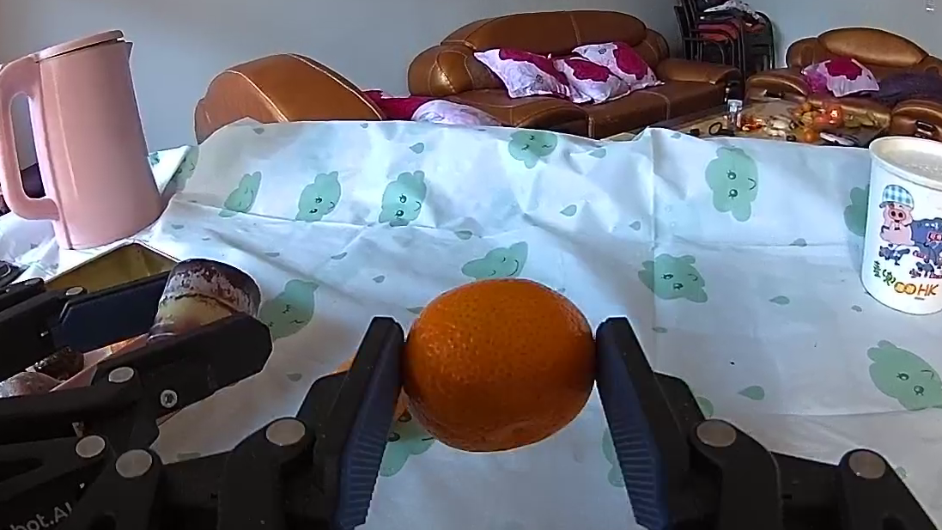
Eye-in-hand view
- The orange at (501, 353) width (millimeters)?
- 42 mm
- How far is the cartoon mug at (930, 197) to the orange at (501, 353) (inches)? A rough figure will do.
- 11 in
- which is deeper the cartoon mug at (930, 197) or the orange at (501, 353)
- The cartoon mug
